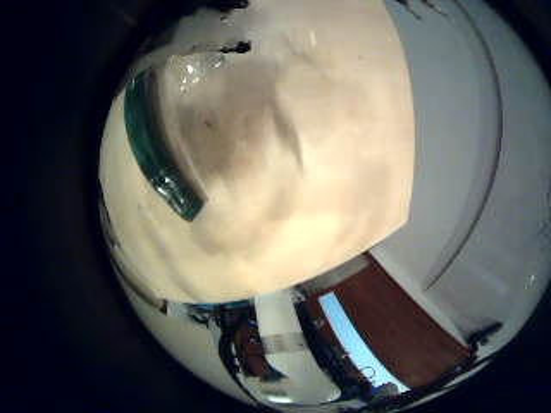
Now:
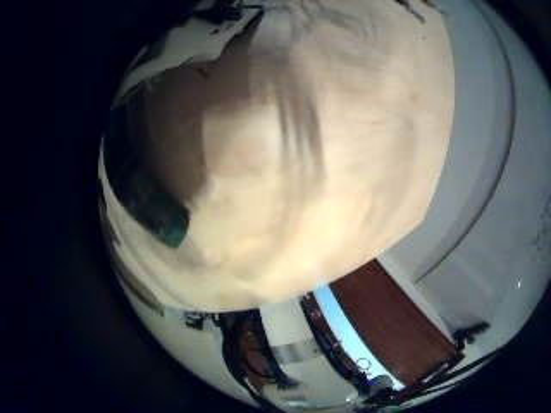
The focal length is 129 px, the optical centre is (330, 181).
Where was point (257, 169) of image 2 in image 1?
[246, 173]
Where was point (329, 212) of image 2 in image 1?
[293, 202]
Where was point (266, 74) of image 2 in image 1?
[246, 126]
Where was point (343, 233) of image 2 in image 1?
[309, 221]
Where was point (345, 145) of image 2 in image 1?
[295, 158]
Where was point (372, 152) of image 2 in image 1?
[317, 160]
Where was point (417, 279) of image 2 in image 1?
[427, 287]
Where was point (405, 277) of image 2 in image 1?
[414, 286]
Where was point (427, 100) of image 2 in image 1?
[367, 114]
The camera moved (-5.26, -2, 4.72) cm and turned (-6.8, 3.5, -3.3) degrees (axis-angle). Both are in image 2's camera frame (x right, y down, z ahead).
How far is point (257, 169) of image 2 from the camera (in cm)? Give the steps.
In image 1: (246, 173)
Lens distortion: too large to triangulate
Depth by eye ≈ 6.2 cm
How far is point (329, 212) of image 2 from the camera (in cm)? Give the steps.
In image 1: (293, 202)
Lens distortion: small
Without the rotation = (293, 202) rotated by (6.8, -3.5, 3.3) degrees = (284, 184)
Parallax in x = 284 − 329 = -45 px
Pixels from centre = 284 − 330 = -46 px
Depth = (focal length × move right − pixels from centre × move ahead) ÷ parallax = (129 × (-5.26) − (-46) × 4.72) ÷ (-45) = (-678.54 − (-217.12)) ÷ (-45) = -461.42 ÷ (-45) = 10.3 cm
